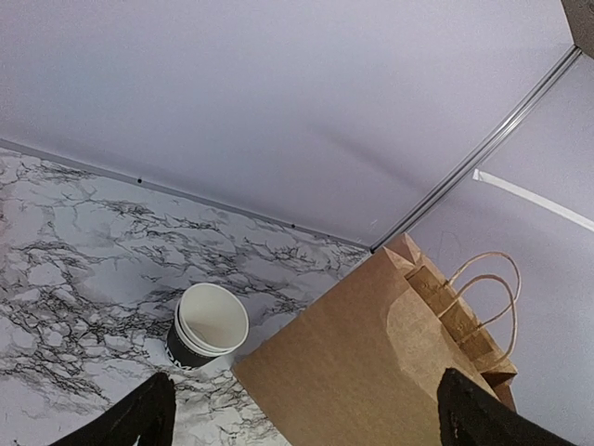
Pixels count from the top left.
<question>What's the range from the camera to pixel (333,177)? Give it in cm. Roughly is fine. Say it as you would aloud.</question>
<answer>seventy-six centimetres</answer>
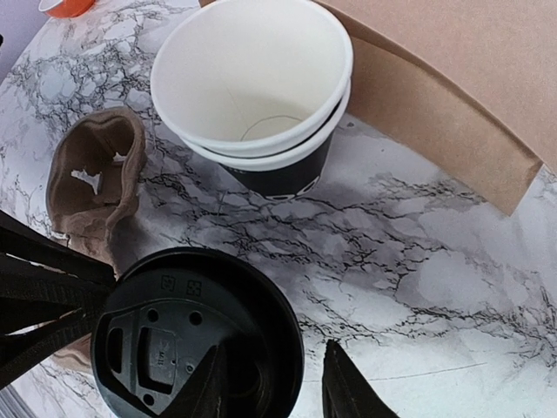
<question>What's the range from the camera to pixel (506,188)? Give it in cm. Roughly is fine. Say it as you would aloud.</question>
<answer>nineteen centimetres</answer>
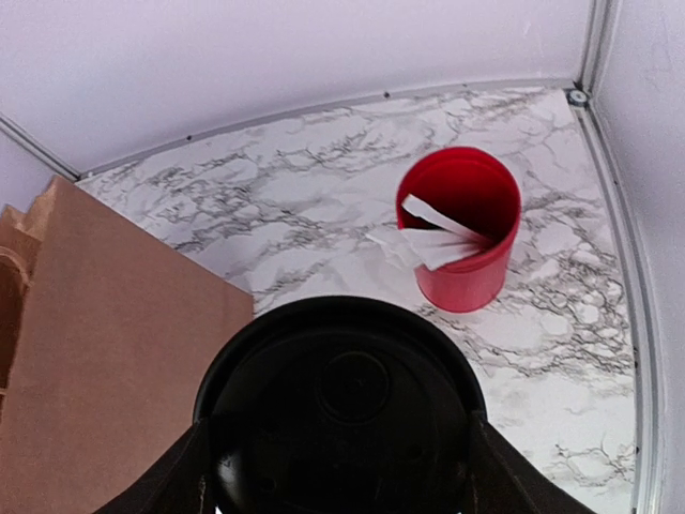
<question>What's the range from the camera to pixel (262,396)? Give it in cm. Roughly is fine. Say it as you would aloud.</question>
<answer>nine centimetres</answer>
